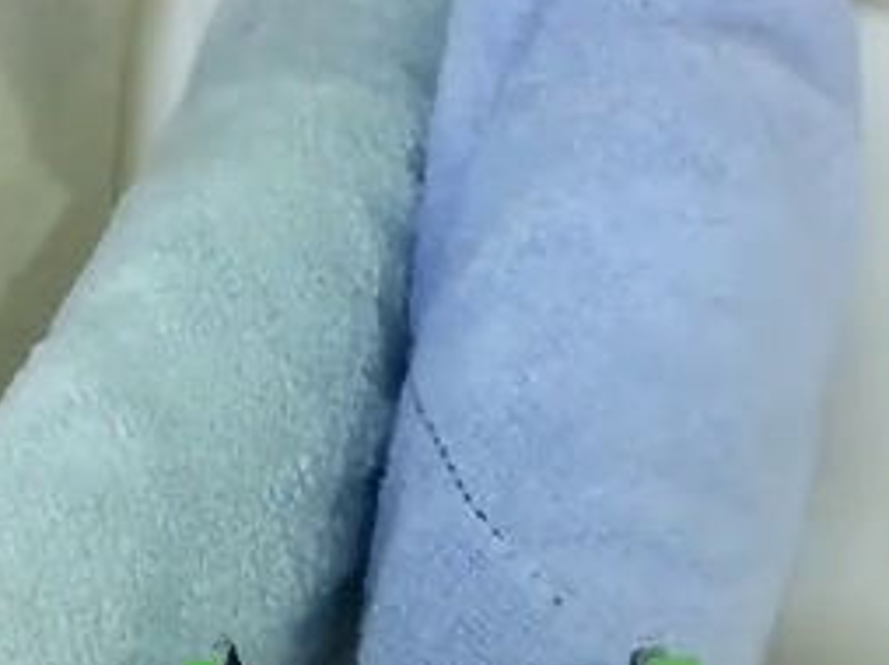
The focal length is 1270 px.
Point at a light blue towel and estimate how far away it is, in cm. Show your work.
Location: (635, 246)
Opposite edges: (386, 485), (795, 542)
Size in the image = √((795 − 386)² + (542 − 485)²) = 413 px
Physical size ≈ 6.1 cm
Distance = focal length × physical size ÷ size in the image = 1270 × 6.1 ÷ 413 = 18.8 cm
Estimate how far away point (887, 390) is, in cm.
29.5
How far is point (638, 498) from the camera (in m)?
0.16
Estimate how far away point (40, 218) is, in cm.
26.0
